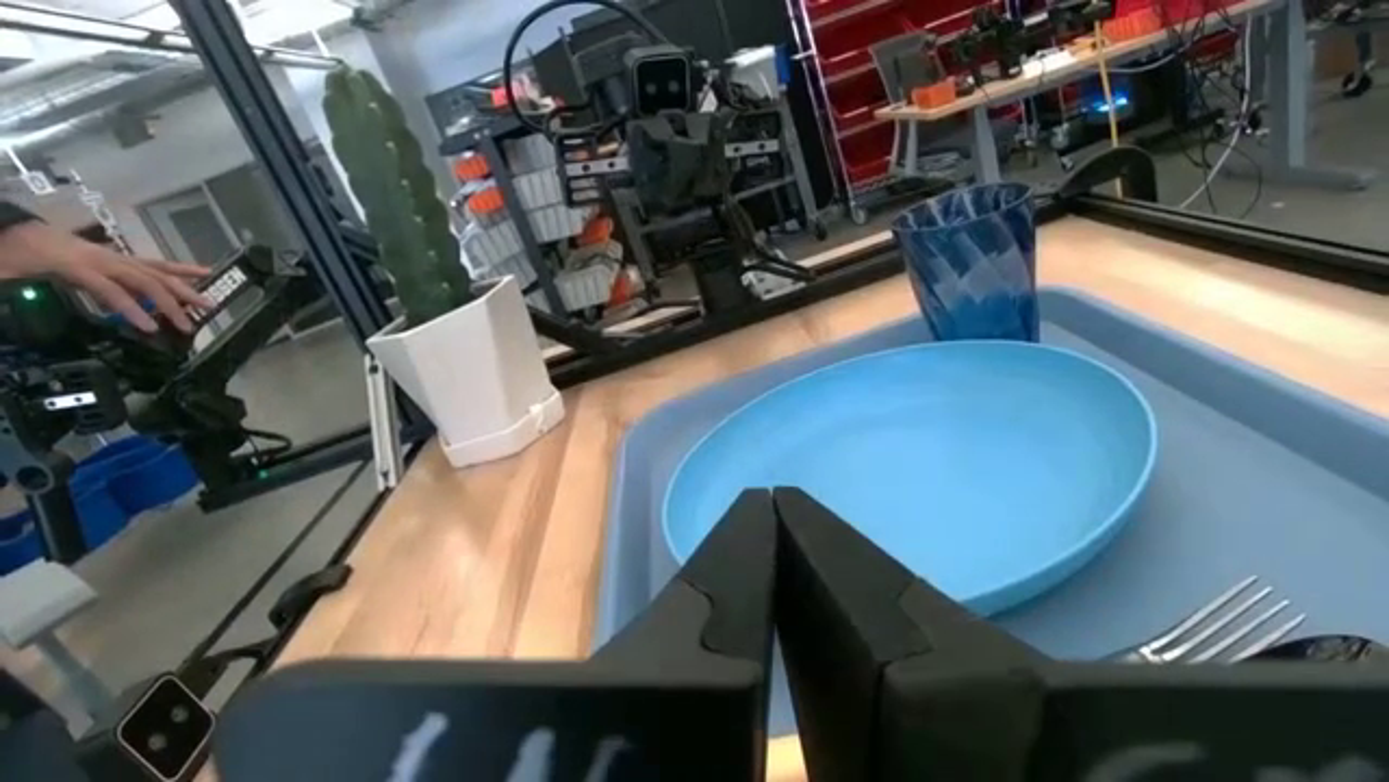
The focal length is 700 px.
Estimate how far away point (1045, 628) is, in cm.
27.4
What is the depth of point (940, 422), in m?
0.424
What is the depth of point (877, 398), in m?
0.460
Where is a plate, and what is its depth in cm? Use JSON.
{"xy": [971, 446], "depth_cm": 39.2}
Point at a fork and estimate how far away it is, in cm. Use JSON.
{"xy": [1175, 644], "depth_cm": 25.1}
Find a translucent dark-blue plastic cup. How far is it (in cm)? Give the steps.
Pixel: (966, 235)
Endpoints: (907, 266), (1033, 261)
Apparent size = √((1033 − 907)² + (266 − 261)²) = 126 px
Physical size ≈ 7.5 cm
Distance from the camera = focal length × physical size / apparent size = 700 × 7.5 / 126 = 41.7 cm
